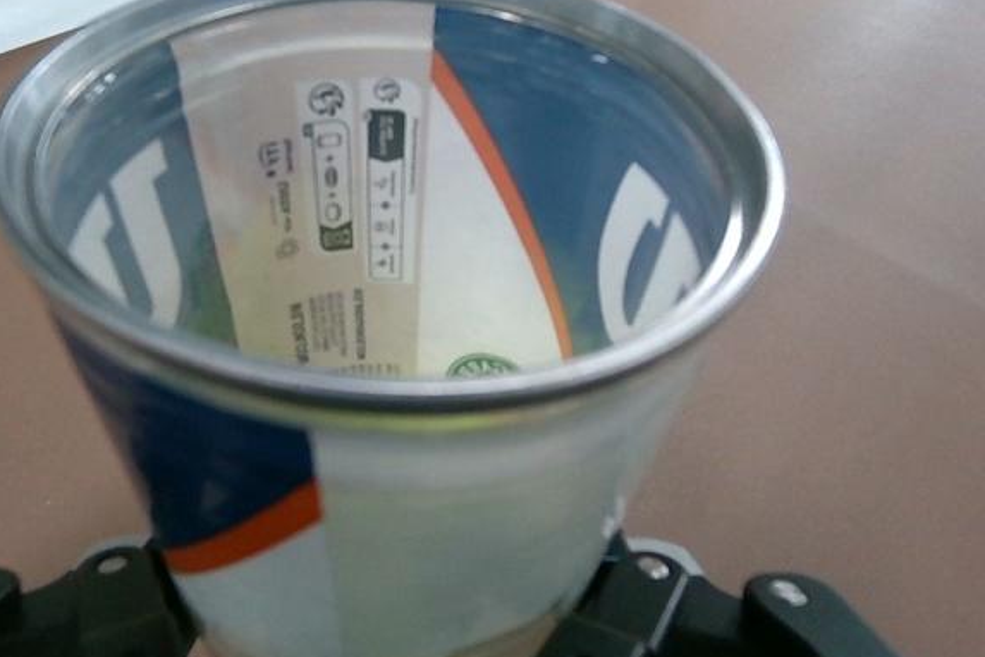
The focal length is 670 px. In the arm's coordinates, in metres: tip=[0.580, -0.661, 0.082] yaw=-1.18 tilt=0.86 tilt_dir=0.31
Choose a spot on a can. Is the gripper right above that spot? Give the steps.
Can: pixel (401, 291)
Spot straight below the gripper: (388, 619)
Error right in the picture ≈ -0.002 m
Error up in the picture ≈ 0.039 m
Picture right, in the arm's axes = (cos(yaw), sin(yaw)) = (cos(-1.18), sin(-1.18)) = (0.381, -0.925)
Picture up, in the arm's axes = (-sin(yaw), cos(yaw)) = (0.925, 0.381)
Move = error right · picture right + error up · picture up = -0.002 · (0.381, -0.925) + 0.039 · (0.925, 0.381) = (0.035, 0.017) m
New position = tip + move = (0.580, -0.661) + (0.035, 0.017) = (0.615, -0.644) m
Length of the move = √(0.035² + 0.017²) = 0.039 m
Lined up (within 0.02 m)? 0.039 ≥ 0.02, so no
